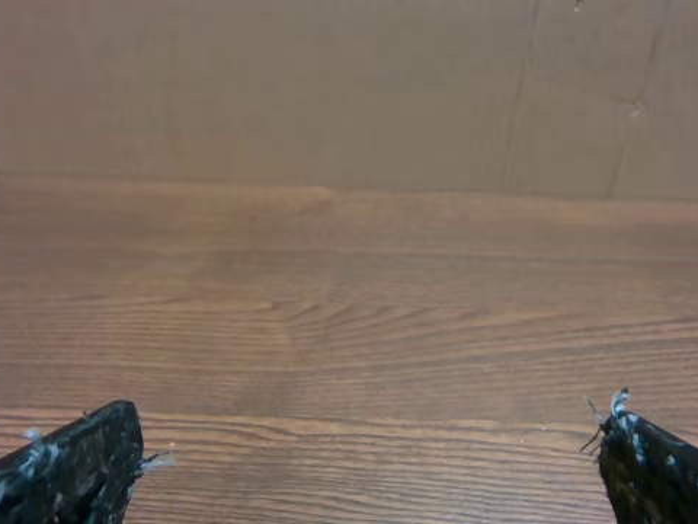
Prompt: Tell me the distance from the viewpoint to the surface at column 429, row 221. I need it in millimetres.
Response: about 538 millimetres

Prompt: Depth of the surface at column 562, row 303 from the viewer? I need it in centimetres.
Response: about 40.6 centimetres

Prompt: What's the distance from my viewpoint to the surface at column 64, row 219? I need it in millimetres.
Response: about 542 millimetres

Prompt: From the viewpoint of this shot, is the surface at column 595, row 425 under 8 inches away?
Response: nope

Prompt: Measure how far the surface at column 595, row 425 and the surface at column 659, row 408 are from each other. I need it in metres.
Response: about 0.054 metres

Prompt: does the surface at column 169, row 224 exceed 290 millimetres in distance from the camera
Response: yep

